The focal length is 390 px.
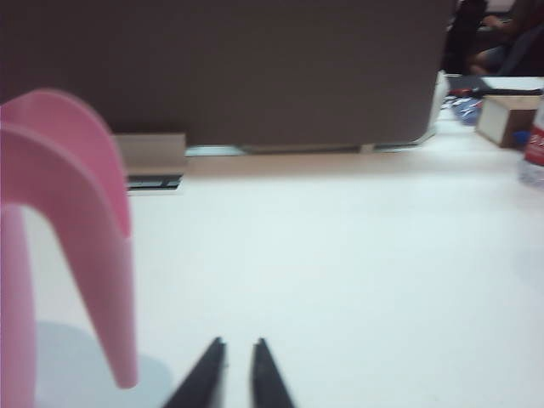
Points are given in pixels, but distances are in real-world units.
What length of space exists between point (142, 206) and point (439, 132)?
630mm

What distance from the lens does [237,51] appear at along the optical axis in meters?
0.604

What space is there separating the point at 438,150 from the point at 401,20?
0.822 feet

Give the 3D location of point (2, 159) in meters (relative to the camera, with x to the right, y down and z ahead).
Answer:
(-0.108, -0.017, 0.153)

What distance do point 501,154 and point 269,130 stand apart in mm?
426

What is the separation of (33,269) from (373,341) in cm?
35.0

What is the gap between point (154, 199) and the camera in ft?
1.824

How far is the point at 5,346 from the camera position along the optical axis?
20.8 centimetres

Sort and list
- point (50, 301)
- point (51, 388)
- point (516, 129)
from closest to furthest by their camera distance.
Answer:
point (51, 388) → point (50, 301) → point (516, 129)

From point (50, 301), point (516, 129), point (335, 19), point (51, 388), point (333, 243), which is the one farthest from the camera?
point (516, 129)

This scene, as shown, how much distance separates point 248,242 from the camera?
45.2 cm

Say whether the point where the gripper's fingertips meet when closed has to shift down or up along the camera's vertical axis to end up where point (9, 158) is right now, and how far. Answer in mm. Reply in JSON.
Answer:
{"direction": "up", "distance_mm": 55}

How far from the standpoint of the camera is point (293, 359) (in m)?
0.303

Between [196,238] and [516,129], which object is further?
[516,129]

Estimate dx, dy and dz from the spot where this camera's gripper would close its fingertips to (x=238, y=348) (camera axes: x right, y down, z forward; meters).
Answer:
(-0.022, 0.081, 0.216)

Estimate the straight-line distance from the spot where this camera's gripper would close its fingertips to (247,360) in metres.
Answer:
0.223

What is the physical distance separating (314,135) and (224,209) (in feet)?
0.813

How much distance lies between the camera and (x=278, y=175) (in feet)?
2.062

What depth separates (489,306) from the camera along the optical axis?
355mm

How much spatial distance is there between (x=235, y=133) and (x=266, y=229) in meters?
0.258

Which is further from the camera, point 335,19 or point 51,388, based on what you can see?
point 335,19

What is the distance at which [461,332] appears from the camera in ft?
1.071

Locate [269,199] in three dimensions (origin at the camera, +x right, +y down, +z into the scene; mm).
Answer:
(-11, -5, 553)

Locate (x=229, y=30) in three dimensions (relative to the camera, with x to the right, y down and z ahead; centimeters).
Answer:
(-7.2, -26.1, 58.7)

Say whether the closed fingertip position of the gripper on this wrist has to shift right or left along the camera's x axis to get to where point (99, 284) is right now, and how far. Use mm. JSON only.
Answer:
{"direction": "left", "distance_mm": 76}

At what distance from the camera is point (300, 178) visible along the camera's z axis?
2.037 feet
